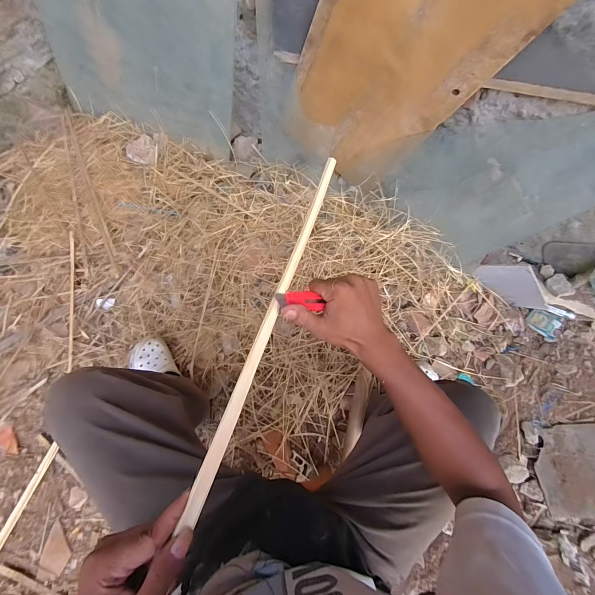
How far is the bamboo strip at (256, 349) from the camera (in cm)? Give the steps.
Edge pixels: (334, 159), (185, 527)
Physical size ~ 41.7 cm
Size in pixels = sqrt((334 - 185)**2 + (527 - 159)**2) = 397 px
Focal length ~ 310 px
Distance from the camera = focal length * physical size / size in pixels = 310 * 41.7 / 397 = 32.6 cm
